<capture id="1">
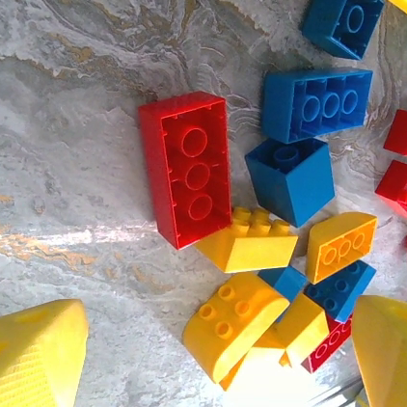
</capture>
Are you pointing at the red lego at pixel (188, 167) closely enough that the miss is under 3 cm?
Yes.
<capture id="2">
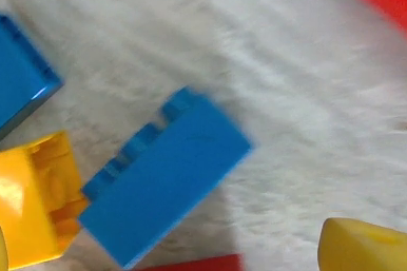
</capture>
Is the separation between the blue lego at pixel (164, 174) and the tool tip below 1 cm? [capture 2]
No.
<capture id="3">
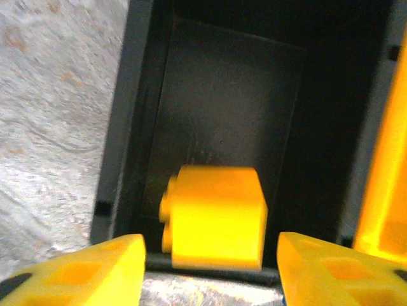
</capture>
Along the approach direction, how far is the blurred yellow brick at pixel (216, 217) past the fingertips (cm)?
Something like 1.9 cm.
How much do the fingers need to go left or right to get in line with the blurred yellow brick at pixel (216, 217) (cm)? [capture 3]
My estimate is 0.3 cm right.
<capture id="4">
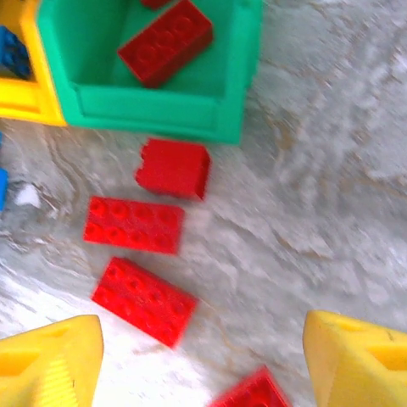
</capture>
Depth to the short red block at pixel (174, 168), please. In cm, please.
20.7 cm from the camera.
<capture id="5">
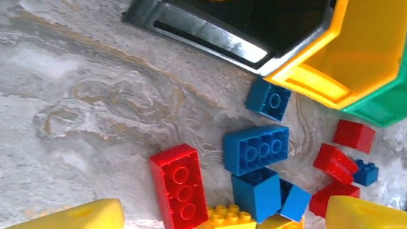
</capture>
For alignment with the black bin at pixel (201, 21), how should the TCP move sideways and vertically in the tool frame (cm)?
About 1.4 cm left and 3.9 cm up.
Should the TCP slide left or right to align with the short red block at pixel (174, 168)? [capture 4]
That's left.
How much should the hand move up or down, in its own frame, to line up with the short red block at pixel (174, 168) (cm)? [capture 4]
Nudge it 0.4 cm up.
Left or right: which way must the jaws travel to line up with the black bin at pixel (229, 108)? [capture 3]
Right, I think.
